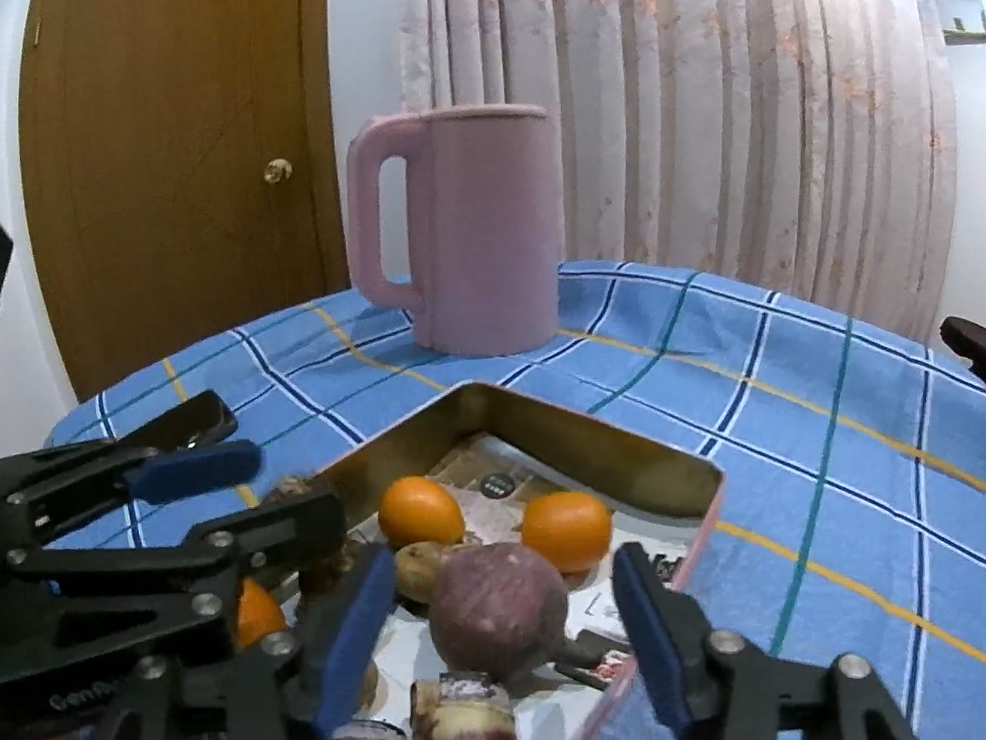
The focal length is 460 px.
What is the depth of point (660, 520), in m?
0.217
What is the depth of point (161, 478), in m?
0.134
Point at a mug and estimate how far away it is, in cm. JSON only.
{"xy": [485, 187], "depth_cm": 32.4}
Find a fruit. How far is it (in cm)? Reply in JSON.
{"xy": [259, 615], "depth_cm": 14.3}
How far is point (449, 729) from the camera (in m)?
0.111
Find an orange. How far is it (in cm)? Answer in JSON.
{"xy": [418, 510], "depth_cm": 19.6}
